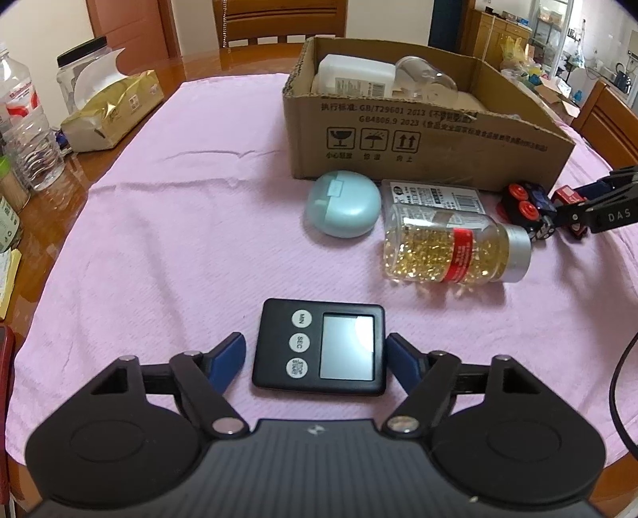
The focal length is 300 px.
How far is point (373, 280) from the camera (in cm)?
18.0
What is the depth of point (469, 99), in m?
0.33
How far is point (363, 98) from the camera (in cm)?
16.8
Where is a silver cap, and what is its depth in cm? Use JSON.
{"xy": [517, 254], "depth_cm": 15.0}
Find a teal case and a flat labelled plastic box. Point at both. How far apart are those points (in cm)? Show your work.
Teal case: pixel (342, 203), depth ≈ 18.8 cm
Flat labelled plastic box: pixel (435, 197), depth ≈ 20.9 cm
Offset across the image ≈ 7.5 cm
Depth offset = 20.9 − 18.8 = 2.1 cm
Total distance = √(offset across the image² + depth offset²) = √(7.5² + 2.1²) = 7.8 cm
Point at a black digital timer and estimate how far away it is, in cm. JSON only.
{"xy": [319, 348], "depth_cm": 14.7}
